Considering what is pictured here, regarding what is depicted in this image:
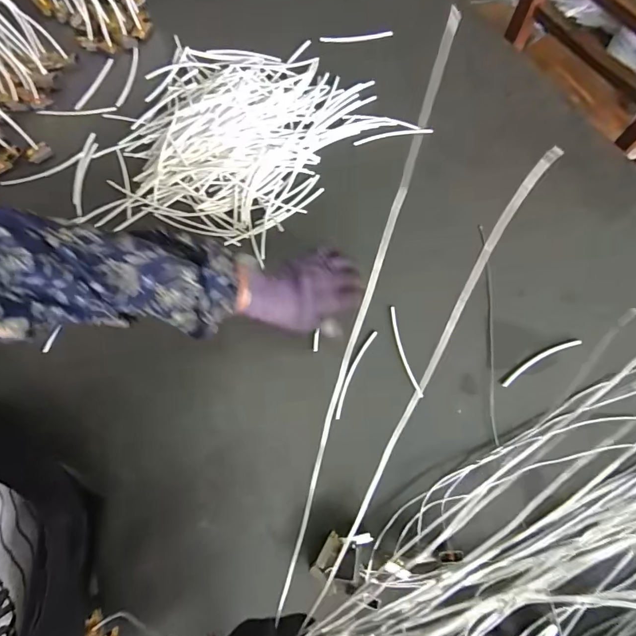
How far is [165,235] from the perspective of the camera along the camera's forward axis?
1.280ft

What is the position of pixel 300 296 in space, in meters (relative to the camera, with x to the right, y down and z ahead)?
(-0.021, -0.024, 0.431)

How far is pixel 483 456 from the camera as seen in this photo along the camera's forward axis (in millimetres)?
482

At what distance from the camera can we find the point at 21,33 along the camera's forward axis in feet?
1.877

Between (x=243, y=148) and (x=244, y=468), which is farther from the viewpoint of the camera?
(x=243, y=148)

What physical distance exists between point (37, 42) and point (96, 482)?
0.667 m

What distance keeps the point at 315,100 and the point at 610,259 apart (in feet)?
1.628

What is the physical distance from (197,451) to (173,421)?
48 millimetres

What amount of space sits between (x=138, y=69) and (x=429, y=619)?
87.6 cm

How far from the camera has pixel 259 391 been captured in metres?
0.515

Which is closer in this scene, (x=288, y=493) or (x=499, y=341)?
(x=288, y=493)

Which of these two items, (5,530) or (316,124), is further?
(316,124)

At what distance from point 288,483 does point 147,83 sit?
65.8 centimetres

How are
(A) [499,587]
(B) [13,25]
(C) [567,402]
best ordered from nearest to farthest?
(A) [499,587] → (C) [567,402] → (B) [13,25]

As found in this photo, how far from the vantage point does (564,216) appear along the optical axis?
631mm

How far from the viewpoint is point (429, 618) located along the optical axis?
417mm

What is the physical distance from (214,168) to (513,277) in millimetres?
463

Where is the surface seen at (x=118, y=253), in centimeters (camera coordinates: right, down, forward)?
(-18.0, -5.8, 34.1)

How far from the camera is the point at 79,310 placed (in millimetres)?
334

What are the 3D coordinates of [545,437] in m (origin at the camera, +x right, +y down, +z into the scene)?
(0.283, 0.149, 0.496)

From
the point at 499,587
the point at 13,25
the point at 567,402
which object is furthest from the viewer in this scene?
the point at 13,25

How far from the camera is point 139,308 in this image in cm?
35.7

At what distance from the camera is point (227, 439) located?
495mm
